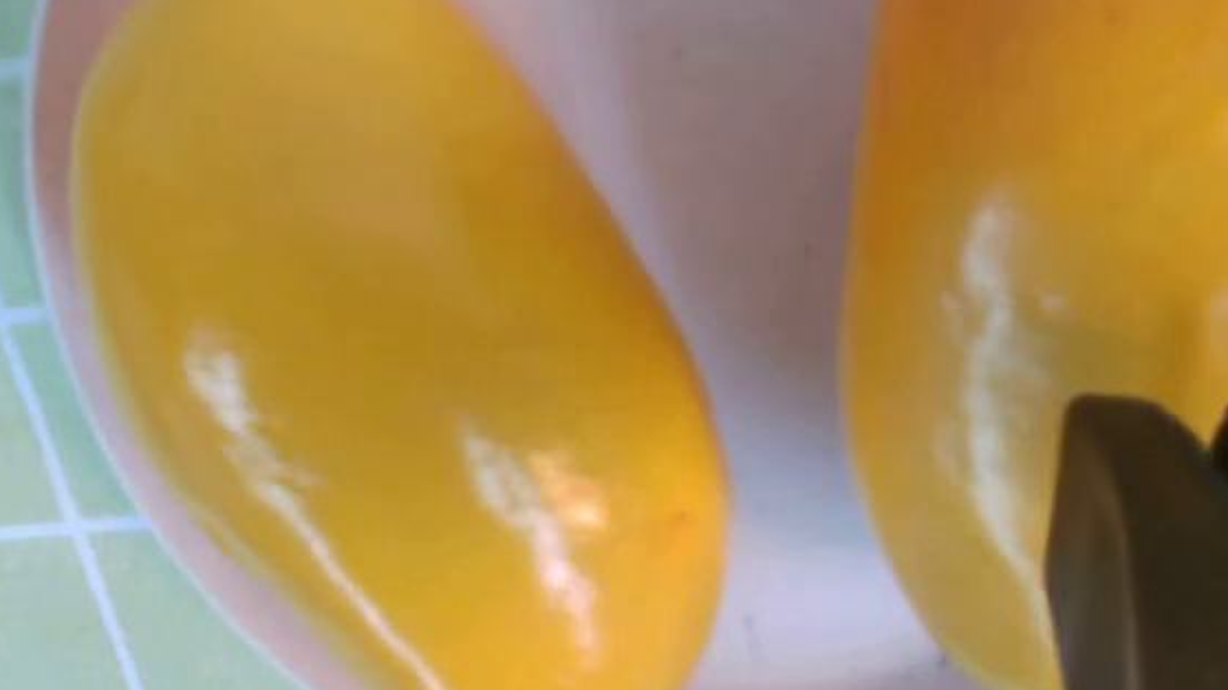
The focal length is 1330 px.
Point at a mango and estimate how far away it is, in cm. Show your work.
Pixel: (400, 358)
Endpoints: (175, 486), (606, 207)
Size in pixels = sqrt((606 - 175)^2 + (486 - 207)^2) = 513 px
Physical size: about 6.5 cm
Depth = focal length * physical size / size in pixels = 1330 * 6.5 / 513 = 16.9 cm
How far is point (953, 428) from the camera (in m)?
0.141
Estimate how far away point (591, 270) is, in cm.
16.8
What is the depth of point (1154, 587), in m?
0.081
